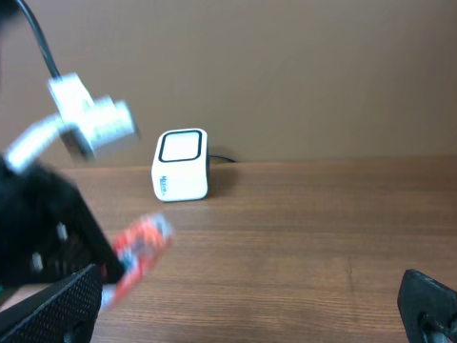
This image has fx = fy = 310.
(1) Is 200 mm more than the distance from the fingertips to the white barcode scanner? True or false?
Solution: False
